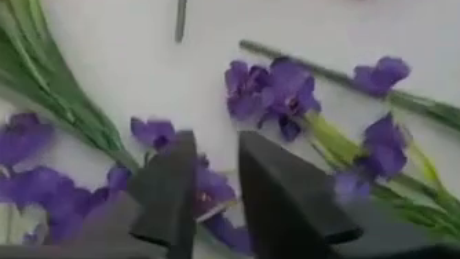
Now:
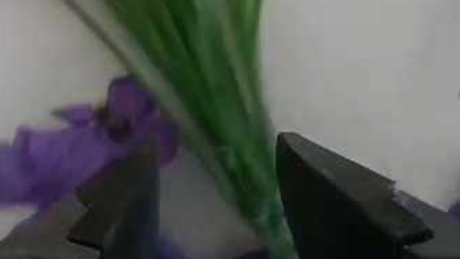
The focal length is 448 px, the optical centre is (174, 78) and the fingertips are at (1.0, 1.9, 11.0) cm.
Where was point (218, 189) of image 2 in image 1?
[82, 141]
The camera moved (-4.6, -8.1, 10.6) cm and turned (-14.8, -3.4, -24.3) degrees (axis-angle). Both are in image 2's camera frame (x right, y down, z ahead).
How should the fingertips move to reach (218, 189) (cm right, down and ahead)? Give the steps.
In image 1: (82, 141)
Lens distortion: small
Without the rotation = (82, 141) rotated by (14.8, 3.4, 24.3) degrees = (115, -10)
Parallax in y = -10 − 189 = -199 px
Pixels from centre = -10 − 78 = -88 px
Depth = (focal length × move down − pixels from centre × move ahead) ÷ parallax = (448 × (-8.1) − (-88) × 10.6) ÷ (-199) = (-3628.8 − (-932.8)) ÷ (-199) = -2696 ÷ (-199) = 13.5 cm
Right of the camera = (x − centre x) × depth ÷ focal length = (218 − 174) × 13.5 ÷ 448 = 1.3 cm
Down from the camera = (y − centre y) × depth ÷ focal length = (189 − 78) × 13.5 ÷ 448 = 3.3 cm
From the fingertips = (right, down, depth) − fingertips = (1.3, 3.3, 13.5) − (1.0, 1.9, 11.0) = (0.3, 1.4, 2.5) cm
Is that point where the fingertips would close? no
